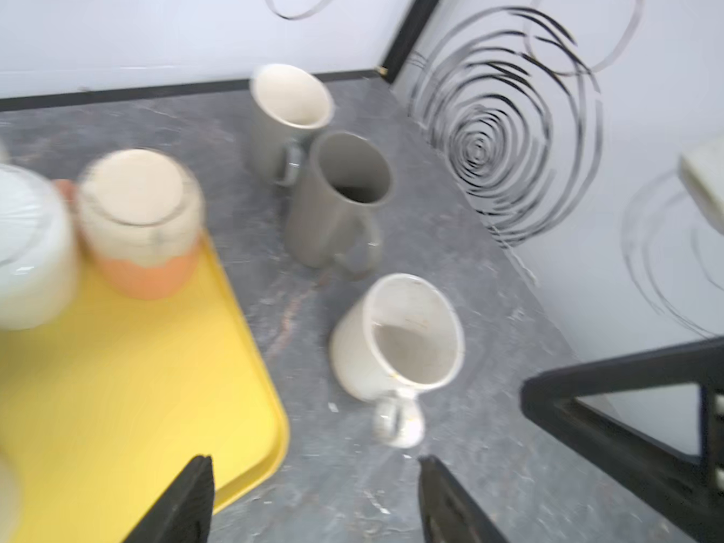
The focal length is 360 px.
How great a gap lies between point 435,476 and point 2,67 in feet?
1.668

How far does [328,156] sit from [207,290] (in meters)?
0.167

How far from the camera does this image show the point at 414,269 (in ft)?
1.498

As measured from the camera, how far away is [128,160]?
24.7cm

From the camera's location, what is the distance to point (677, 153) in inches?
17.08

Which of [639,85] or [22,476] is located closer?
[22,476]

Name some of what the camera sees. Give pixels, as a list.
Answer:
- cream-lined mug [288,120]

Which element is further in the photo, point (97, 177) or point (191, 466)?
point (97, 177)

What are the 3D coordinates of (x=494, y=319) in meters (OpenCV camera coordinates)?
(0.161, 0.056, 0.477)

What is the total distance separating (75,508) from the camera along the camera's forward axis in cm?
22.4

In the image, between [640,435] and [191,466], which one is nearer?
[191,466]

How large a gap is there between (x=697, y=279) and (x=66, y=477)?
0.627 meters

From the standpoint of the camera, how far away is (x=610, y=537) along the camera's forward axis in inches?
16.20

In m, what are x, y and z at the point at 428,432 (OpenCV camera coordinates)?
(0.062, 0.147, 0.371)

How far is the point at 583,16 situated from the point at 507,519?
0.518 m

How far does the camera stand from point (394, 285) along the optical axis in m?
0.324

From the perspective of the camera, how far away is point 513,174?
0.569 m

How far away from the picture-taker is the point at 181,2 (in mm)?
376
